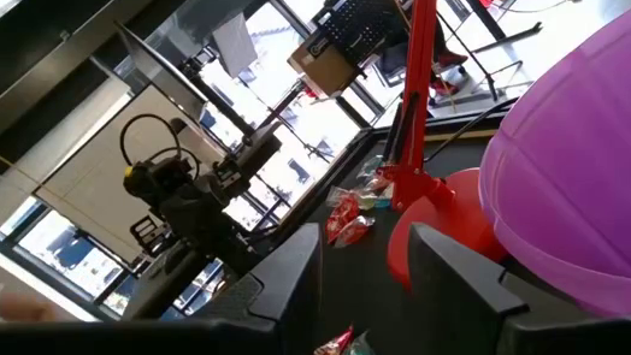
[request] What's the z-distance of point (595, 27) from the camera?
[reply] Roughly 2.29m.
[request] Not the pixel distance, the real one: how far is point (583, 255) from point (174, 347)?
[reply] Roughly 0.22m.
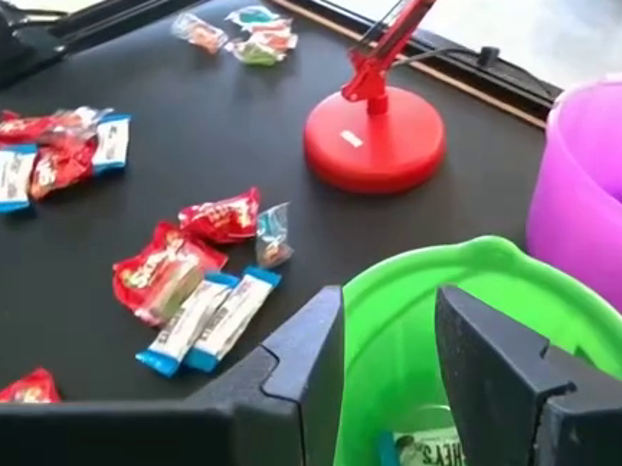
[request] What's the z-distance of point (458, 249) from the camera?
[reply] Roughly 0.25m.
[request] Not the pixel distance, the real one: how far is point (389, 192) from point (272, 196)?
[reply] Roughly 0.12m.
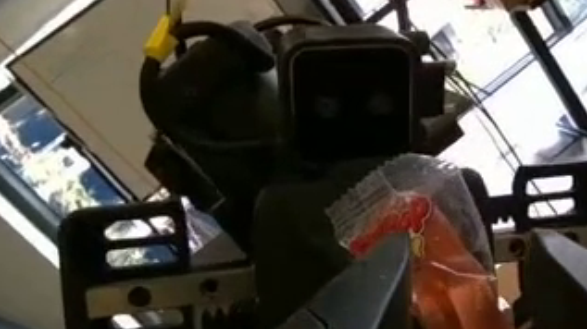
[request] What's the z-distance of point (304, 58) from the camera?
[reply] Roughly 0.21m.
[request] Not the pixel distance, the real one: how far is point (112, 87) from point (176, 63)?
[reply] Roughly 3.10m.
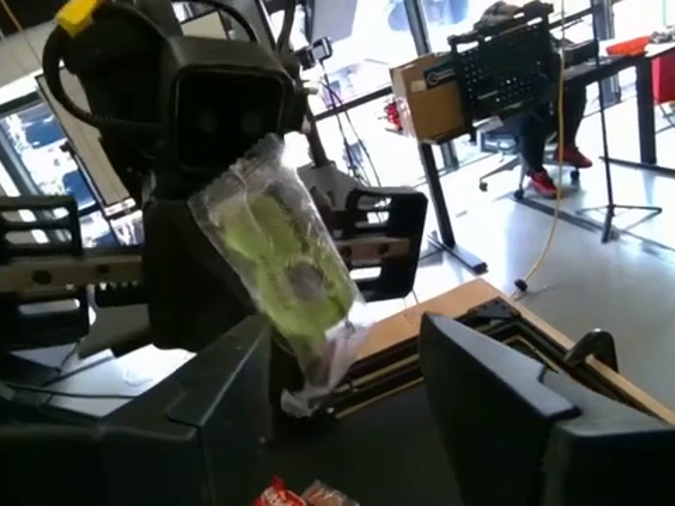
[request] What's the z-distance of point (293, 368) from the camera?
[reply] Roughly 0.12m.
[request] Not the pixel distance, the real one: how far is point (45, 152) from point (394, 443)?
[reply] Roughly 3.67m.
